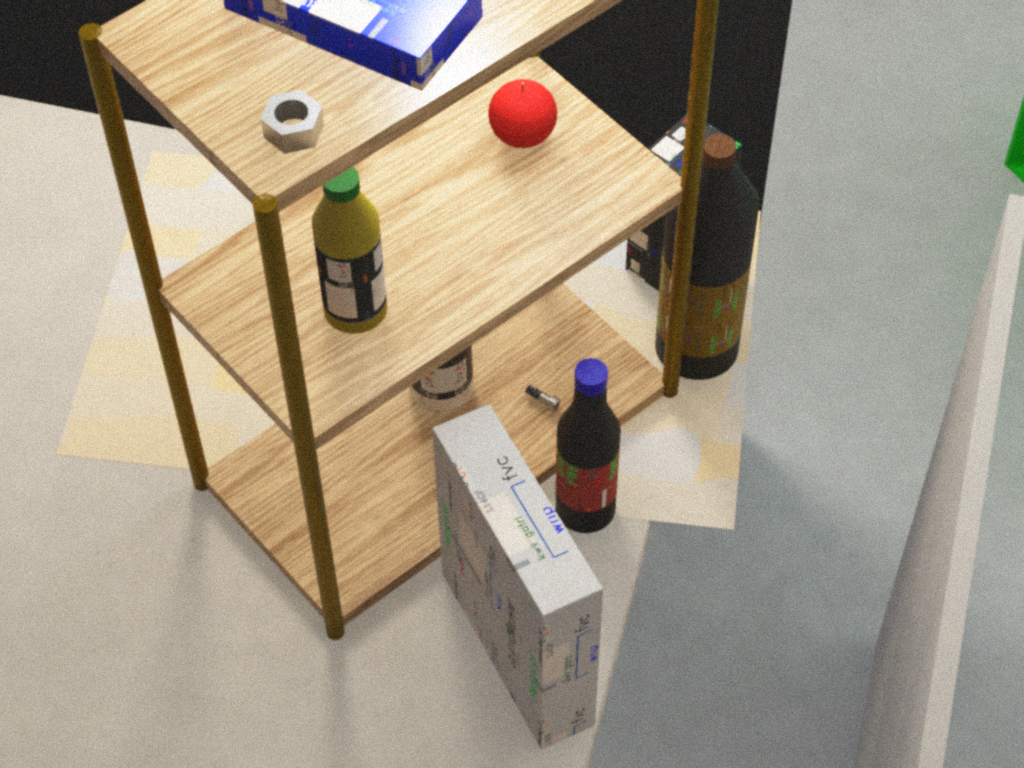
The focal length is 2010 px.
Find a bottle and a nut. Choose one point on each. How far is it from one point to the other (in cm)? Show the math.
Bottle: pixel (349, 256), depth ≈ 162.9 cm
Nut: pixel (288, 111), depth ≈ 143.8 cm
Gap across the image ≈ 9.6 cm
Depth gap = 162.9 - 143.8 = 19.1 cm
Total distance = √(gap across the image² + depth gap²) = √(9.6² + 19.1²) = 21.4 cm
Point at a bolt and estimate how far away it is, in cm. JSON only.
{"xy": [544, 398], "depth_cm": 203.1}
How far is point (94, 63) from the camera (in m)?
1.51
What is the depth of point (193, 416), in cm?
190.8
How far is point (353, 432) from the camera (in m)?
2.02
